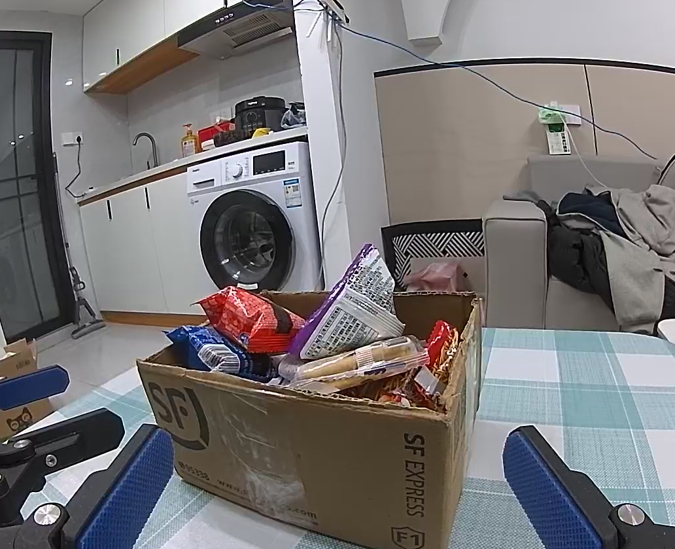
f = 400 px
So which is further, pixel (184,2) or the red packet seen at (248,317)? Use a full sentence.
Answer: From the camera's viewpoint, the farther of pixel (184,2) and the red packet seen at (248,317) is pixel (184,2).
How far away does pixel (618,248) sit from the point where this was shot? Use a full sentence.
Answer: The z-distance from the camera to pixel (618,248) is 103 cm.
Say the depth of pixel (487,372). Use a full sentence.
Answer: Pixel (487,372) sits 40 cm from the camera.
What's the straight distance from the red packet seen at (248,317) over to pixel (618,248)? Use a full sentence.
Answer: The real-world distance between the red packet seen at (248,317) and pixel (618,248) is approximately 121 cm.
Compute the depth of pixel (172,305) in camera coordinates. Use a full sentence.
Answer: The camera is separated from pixel (172,305) by 231 cm.
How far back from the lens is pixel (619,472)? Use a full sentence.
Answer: Pixel (619,472) lies at roughly 21 cm from the camera.
